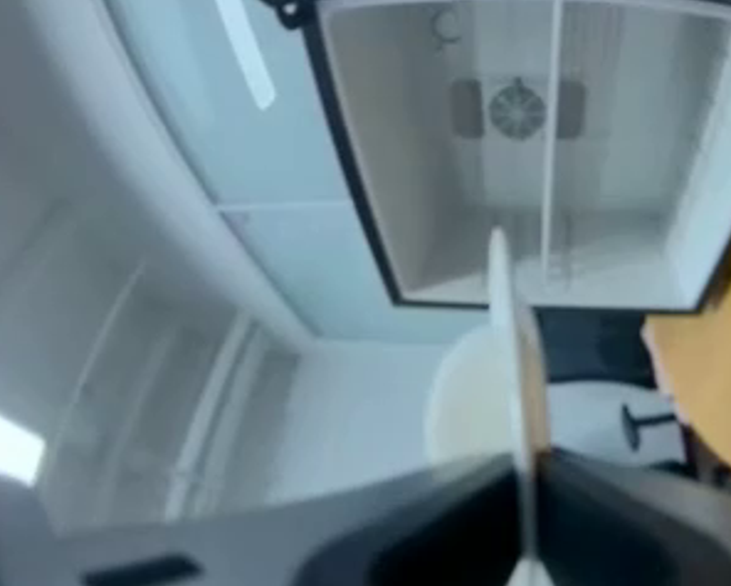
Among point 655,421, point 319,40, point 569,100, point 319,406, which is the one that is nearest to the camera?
point 319,40

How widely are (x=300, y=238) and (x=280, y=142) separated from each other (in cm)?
49.9

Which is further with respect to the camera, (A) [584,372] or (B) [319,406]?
(B) [319,406]

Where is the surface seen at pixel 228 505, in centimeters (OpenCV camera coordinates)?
(-93.5, 129.5, 232.4)

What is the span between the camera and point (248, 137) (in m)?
1.34

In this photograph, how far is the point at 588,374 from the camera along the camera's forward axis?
128.3 cm

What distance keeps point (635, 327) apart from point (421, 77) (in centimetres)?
123.2

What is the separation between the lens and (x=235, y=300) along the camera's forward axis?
7.953ft

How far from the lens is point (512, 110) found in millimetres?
450

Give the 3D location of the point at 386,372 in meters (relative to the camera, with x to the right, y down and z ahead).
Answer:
(0.118, 0.495, 2.386)

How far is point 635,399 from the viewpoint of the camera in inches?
65.00

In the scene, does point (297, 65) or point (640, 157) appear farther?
point (297, 65)

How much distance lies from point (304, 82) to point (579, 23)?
3.023 ft

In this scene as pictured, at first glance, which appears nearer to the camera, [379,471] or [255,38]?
[255,38]

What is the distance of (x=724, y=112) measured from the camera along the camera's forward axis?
0.24 meters

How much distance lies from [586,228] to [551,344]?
968 mm

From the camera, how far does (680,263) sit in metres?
0.37

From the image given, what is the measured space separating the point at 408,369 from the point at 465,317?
0.61 metres

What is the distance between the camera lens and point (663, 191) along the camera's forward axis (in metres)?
0.42

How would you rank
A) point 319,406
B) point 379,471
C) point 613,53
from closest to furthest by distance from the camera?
1. point 613,53
2. point 379,471
3. point 319,406

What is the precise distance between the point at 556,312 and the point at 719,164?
0.918ft

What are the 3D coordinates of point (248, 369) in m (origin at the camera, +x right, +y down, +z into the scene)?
(-0.759, 0.479, 2.518)

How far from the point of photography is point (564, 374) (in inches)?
52.48
